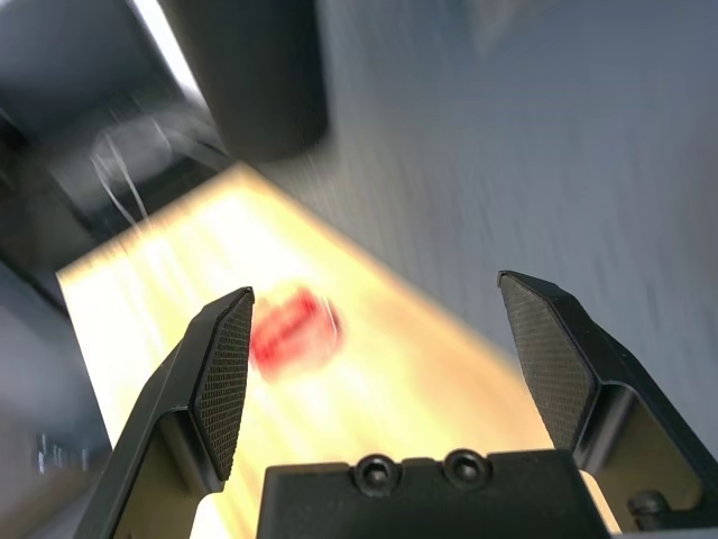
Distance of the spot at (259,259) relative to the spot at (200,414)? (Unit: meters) ~0.422 meters
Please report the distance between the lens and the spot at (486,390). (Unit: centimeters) ~34.4 centimeters
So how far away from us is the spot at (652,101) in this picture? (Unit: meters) ~0.171 meters
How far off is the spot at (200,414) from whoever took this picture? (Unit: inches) ~3.2 inches
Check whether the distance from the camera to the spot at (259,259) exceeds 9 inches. Yes
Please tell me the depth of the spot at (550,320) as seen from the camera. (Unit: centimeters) ~9.7 centimeters
